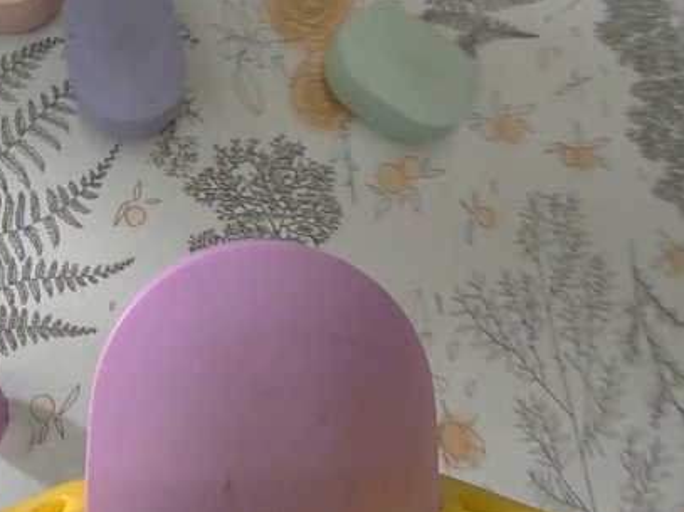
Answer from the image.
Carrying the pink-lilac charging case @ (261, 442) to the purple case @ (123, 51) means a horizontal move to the left in the frame.
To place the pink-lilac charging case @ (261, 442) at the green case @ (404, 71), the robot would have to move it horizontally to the right in the image.
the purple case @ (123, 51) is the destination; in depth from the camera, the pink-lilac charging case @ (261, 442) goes farther
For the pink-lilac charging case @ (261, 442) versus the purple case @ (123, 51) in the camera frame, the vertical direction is down.
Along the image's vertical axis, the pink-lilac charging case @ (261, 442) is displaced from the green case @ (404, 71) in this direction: down.
